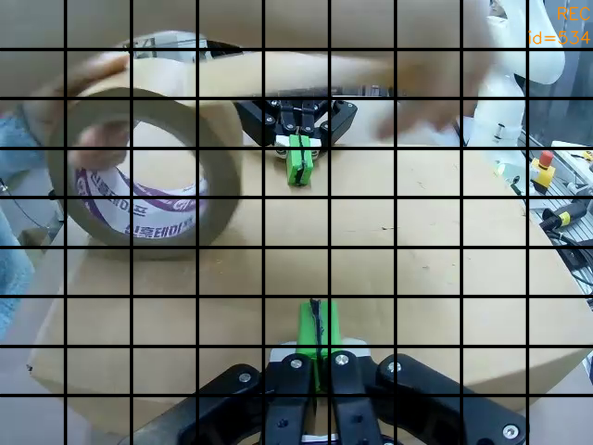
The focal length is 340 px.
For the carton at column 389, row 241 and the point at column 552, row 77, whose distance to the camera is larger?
the point at column 552, row 77
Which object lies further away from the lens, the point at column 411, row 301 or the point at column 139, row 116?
the point at column 411, row 301
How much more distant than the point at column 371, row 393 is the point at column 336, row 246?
around 11.8 cm
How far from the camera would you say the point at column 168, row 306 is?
around 18.0 cm
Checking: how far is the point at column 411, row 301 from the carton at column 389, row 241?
around 5.1 cm
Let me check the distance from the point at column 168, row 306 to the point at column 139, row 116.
around 10.5 cm
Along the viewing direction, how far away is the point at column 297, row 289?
around 19.0 cm
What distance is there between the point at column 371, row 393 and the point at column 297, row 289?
around 9.6 cm
